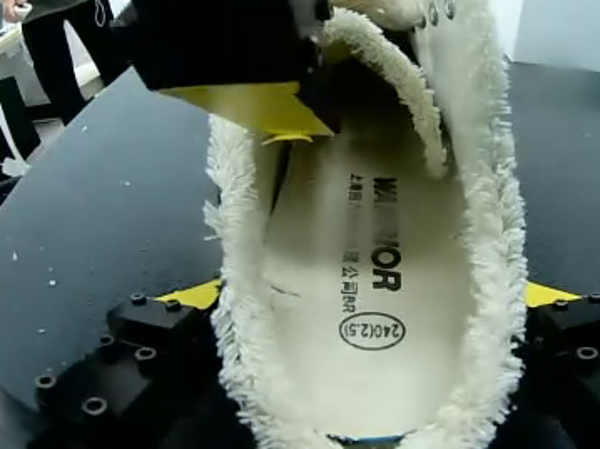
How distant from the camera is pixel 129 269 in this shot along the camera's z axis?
14.1cm

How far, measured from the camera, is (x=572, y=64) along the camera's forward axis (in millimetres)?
225

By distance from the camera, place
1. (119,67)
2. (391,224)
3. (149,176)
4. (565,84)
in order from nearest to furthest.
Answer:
(391,224) → (149,176) → (565,84) → (119,67)

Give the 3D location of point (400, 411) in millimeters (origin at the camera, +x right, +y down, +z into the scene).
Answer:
(21, 46, 73)

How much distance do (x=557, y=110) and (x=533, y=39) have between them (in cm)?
9.0

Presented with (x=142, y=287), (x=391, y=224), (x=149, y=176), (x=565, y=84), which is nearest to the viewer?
(x=391, y=224)

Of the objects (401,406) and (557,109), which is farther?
(557,109)

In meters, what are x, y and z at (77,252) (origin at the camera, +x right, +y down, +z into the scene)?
(-0.111, 0.019, 0.149)

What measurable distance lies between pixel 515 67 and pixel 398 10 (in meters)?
0.18

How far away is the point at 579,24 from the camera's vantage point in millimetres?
194

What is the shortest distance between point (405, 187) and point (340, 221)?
1.00 inches

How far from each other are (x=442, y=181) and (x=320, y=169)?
44 millimetres

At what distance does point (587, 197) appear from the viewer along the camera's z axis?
0.13 metres

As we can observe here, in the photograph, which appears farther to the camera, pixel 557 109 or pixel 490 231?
pixel 557 109

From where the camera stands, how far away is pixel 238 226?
80mm

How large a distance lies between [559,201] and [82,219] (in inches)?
9.54

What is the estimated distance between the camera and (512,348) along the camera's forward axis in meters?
0.06

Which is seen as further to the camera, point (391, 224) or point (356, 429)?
point (391, 224)

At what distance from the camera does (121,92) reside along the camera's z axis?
0.888ft

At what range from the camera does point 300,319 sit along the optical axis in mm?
94

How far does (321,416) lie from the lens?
7.5 cm

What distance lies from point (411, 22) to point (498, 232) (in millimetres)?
101

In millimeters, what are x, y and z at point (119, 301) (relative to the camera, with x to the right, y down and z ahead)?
(-75, 34, 130)
